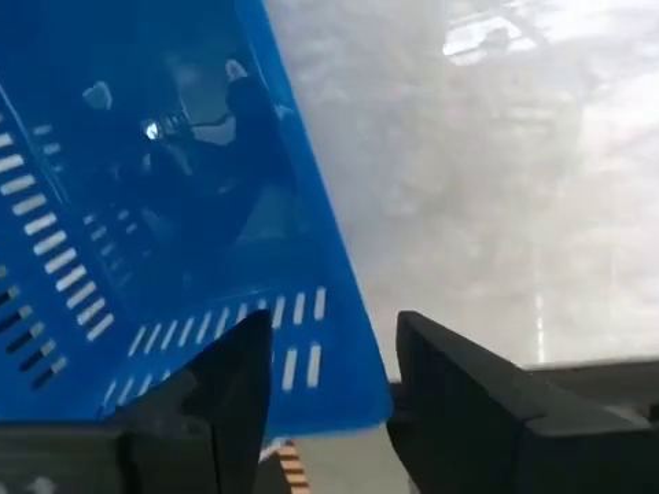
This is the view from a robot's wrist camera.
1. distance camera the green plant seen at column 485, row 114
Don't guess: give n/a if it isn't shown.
n/a
2. Let me know the depth of the blue basket seen at column 113, row 206. Don't guess: give n/a if it isn't shown.
18.1 cm, roughly.
